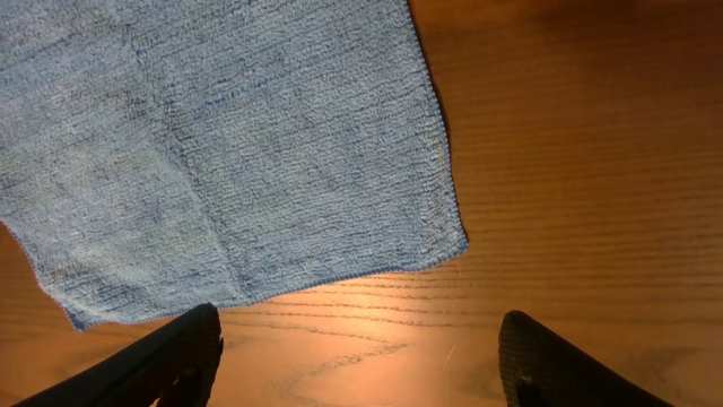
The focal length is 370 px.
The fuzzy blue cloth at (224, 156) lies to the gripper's left.
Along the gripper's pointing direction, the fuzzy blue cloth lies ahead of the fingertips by 13.1 cm.
